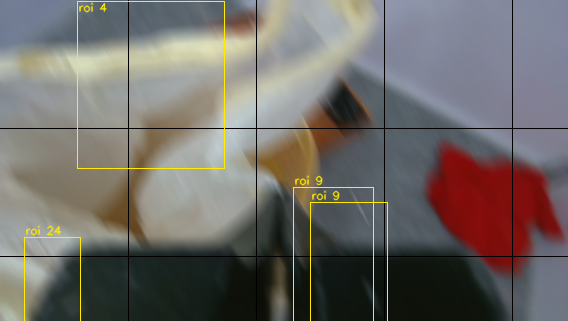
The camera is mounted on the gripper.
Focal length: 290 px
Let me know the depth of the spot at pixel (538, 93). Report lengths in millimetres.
570 mm.

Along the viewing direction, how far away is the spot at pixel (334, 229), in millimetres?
536 mm.

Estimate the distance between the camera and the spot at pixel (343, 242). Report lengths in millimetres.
529 mm.

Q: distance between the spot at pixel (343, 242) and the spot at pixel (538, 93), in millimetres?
489 mm.

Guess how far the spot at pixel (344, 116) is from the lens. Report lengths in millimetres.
576 mm.

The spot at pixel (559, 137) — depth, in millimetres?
620 mm.

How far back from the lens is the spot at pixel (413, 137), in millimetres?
647 mm.

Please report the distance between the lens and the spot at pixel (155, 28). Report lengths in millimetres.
645 mm.

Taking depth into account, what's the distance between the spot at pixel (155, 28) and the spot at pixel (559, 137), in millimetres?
919 mm.

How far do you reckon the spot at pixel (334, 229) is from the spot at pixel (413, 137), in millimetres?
291 mm.

